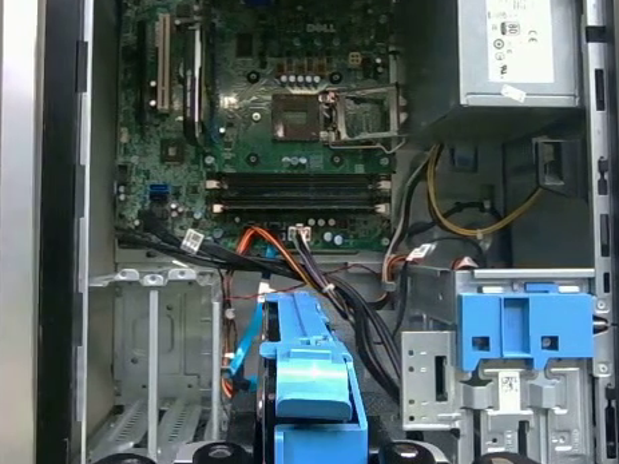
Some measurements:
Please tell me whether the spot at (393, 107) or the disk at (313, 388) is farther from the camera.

The spot at (393, 107).

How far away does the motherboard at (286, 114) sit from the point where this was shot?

Roughly 472 millimeters.

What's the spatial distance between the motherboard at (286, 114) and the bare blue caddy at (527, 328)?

Roughly 263 millimeters.

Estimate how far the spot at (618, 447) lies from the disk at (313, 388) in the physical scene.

Roughly 298 millimeters.

